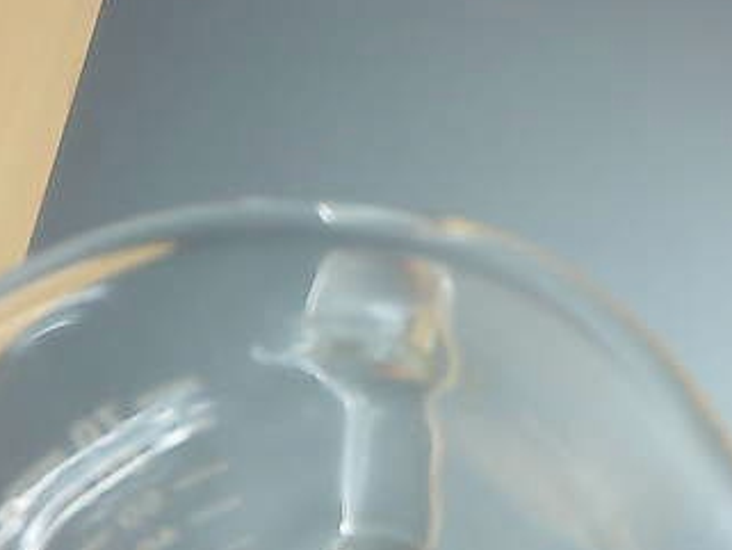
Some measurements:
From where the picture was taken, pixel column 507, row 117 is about 1.71 metres away.
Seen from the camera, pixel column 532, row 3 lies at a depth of 1.81 metres.
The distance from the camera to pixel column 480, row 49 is 1.78 metres.
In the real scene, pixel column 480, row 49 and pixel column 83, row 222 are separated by 0.73 metres, point to point.
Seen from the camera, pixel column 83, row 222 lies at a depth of 1.75 metres.
